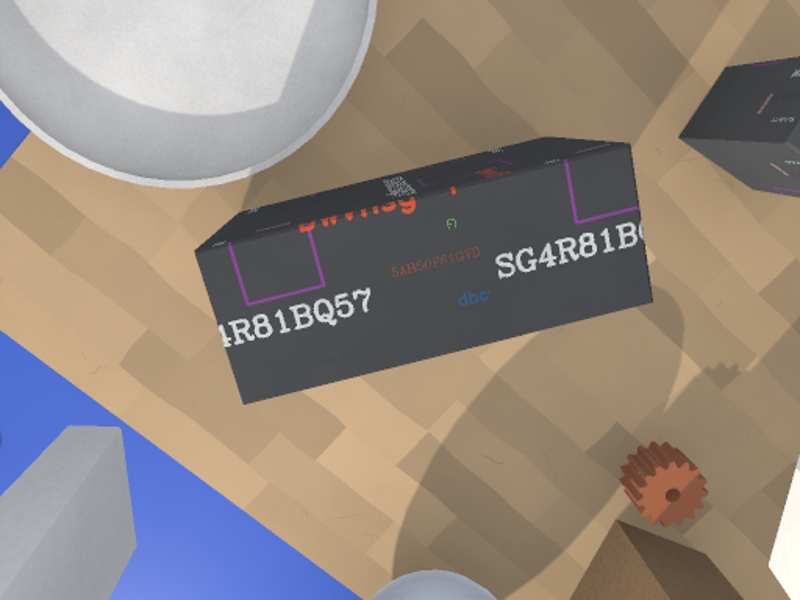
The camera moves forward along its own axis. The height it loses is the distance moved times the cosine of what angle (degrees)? 15°
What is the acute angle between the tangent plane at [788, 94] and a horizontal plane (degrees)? 90°
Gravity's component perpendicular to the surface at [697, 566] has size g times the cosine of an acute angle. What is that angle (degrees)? 90°
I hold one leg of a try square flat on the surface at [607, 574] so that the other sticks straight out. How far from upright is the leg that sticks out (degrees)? 90°
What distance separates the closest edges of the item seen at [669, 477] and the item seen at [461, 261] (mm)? 88 millimeters
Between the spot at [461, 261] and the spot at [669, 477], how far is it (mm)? 147 millimeters
